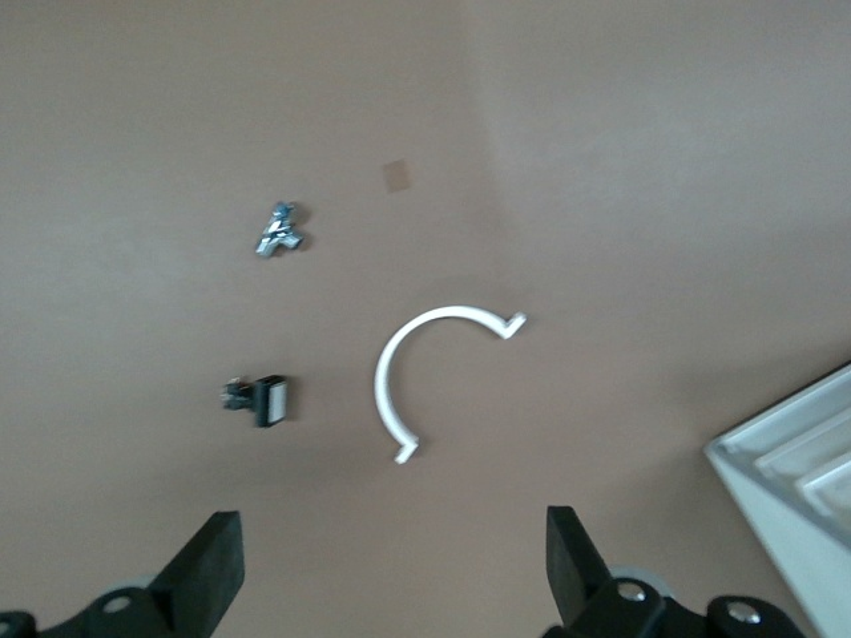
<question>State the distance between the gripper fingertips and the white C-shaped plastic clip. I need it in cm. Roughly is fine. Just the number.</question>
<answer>37</answer>
